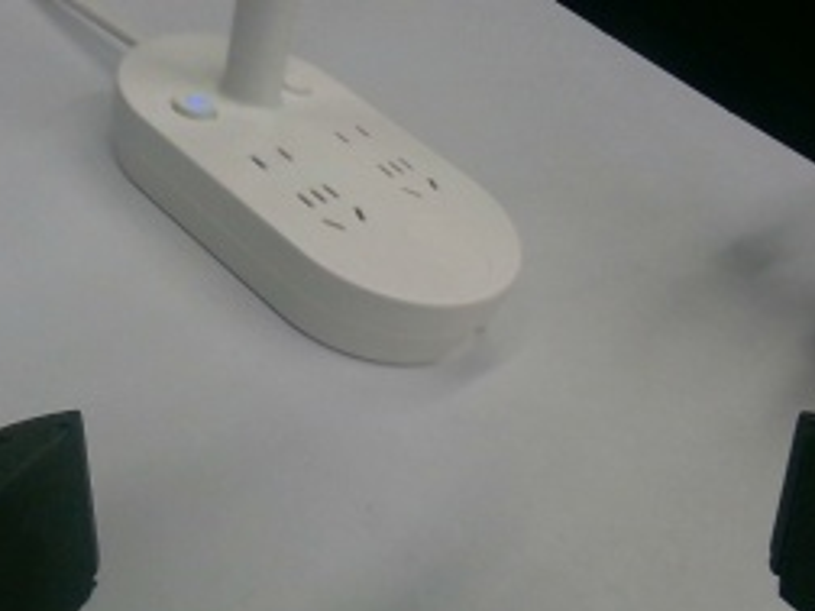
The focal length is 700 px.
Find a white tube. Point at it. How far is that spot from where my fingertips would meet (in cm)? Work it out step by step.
Where the fingertips would meet: at (428, 435), depth ≈ 11.4 cm
White tube: at (250, 46), depth ≈ 25.4 cm
Forward = object depth − fingertip depth = 25.4 − 11.4 = 14.0 cm
Right of the fingertips ≈ -5.3 cm
Down from the fingertips ≈ -13.2 cm
Total distance = √(forward² + right² + down²) = √(14.0² + (-5.3)² + (-13.2)²) = 20.0 cm
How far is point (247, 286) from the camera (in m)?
0.249
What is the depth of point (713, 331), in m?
0.324
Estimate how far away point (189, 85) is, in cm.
26.7
